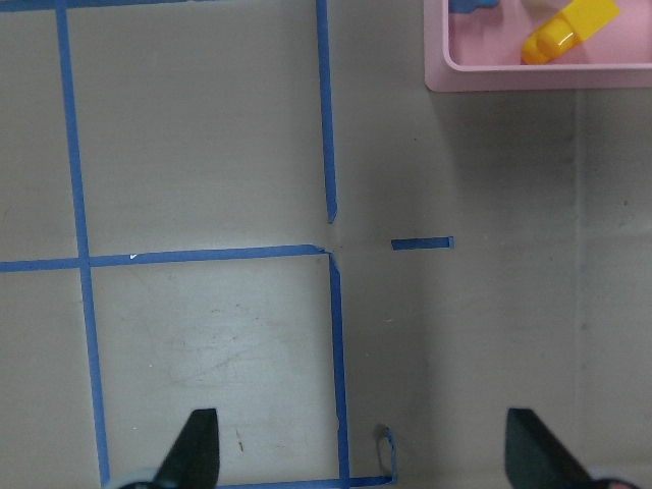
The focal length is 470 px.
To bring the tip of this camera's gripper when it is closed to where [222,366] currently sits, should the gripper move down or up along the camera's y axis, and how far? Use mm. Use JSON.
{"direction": "down", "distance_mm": 61}

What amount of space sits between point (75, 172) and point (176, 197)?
0.098m

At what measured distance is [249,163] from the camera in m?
0.450

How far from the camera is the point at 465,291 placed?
46.4 cm

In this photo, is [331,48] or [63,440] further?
[63,440]

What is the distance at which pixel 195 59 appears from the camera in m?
0.441

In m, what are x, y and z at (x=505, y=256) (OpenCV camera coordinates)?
(0.173, 0.010, 0.462)

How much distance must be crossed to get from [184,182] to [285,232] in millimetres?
107

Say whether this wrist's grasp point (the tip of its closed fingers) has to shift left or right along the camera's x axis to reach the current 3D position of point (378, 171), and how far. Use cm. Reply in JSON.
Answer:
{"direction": "right", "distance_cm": 3.5}

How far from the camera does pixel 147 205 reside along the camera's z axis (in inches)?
17.80

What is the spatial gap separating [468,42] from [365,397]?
14.01 inches

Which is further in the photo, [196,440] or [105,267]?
[105,267]

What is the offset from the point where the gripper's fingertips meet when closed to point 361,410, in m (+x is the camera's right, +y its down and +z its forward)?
(0.020, 0.106, 0.313)

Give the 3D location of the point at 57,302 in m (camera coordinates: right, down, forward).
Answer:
(-0.263, 0.054, 0.459)

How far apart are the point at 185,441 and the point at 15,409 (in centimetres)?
45.3

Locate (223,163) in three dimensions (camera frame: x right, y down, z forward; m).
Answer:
(-0.100, -0.079, 0.450)

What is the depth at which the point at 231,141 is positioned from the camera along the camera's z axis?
0.448 meters

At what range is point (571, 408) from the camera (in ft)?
1.563

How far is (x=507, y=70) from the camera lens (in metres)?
0.370

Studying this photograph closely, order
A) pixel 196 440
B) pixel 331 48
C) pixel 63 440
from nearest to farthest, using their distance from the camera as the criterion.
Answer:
pixel 196 440 → pixel 331 48 → pixel 63 440

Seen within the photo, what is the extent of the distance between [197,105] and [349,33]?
158 mm

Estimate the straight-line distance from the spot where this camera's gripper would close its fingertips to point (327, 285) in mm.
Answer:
303

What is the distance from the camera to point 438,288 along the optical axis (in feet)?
1.521

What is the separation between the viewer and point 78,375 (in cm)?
46.5

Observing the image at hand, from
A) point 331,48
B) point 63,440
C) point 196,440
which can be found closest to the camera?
point 196,440

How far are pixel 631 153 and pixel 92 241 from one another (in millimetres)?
527

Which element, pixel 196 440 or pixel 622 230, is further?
pixel 622 230
